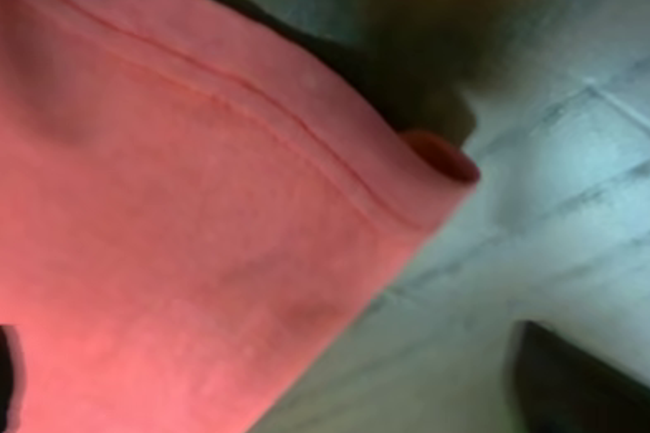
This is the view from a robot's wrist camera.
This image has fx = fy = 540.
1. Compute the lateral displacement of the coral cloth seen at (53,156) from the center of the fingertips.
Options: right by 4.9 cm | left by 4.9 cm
left by 4.9 cm
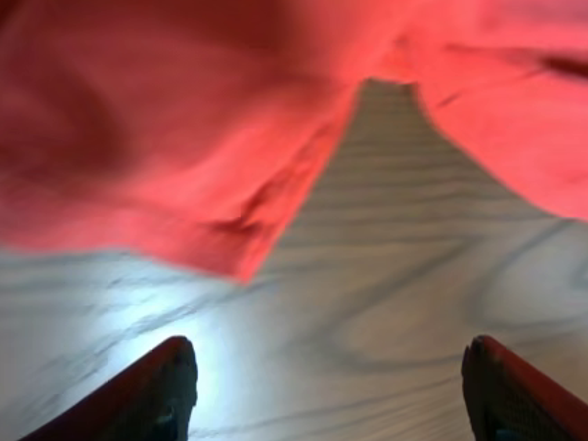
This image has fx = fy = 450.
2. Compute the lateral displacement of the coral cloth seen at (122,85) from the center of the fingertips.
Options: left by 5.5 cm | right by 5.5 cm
left by 5.5 cm
